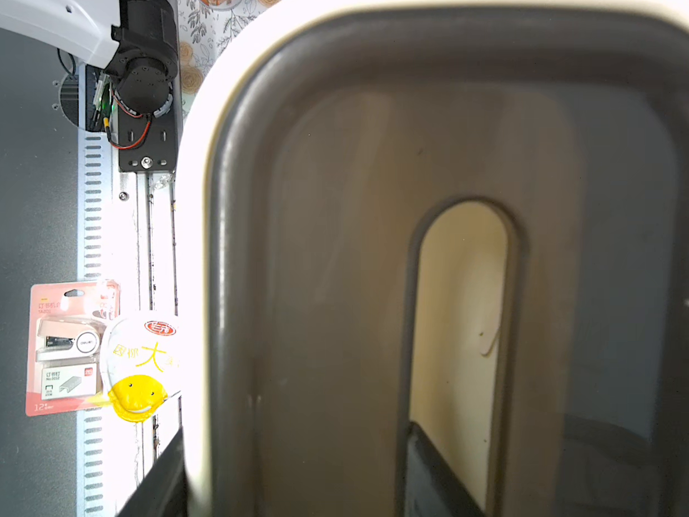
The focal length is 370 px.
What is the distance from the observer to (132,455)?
413 millimetres

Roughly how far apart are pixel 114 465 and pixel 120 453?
0.01m

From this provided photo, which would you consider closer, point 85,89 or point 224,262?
point 224,262

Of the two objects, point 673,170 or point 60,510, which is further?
point 60,510

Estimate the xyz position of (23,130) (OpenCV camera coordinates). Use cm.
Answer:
(-40.3, -15.0, 40.9)

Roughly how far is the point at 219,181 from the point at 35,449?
490 mm

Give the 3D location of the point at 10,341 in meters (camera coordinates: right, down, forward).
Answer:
(-0.379, 0.089, 0.381)

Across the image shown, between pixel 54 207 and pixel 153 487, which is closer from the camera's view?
pixel 153 487

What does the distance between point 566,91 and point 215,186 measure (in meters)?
0.07

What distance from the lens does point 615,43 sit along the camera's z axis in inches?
2.82

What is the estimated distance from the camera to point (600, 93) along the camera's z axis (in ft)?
0.25

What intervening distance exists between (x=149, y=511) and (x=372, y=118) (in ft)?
0.26

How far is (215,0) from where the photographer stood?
49.0cm

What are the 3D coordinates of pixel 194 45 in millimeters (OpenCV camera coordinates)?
(-215, -285, 494)

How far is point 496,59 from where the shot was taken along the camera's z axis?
0.230 ft

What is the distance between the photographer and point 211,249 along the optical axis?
0.07 meters

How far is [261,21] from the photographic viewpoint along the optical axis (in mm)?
62

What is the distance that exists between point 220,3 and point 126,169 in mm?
262

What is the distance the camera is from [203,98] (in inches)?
2.48

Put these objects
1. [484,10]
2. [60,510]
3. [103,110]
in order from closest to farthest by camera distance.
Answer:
[484,10] < [60,510] < [103,110]

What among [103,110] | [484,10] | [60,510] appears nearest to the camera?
[484,10]

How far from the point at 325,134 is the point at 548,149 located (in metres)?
0.05

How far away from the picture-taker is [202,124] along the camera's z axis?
0.06 m
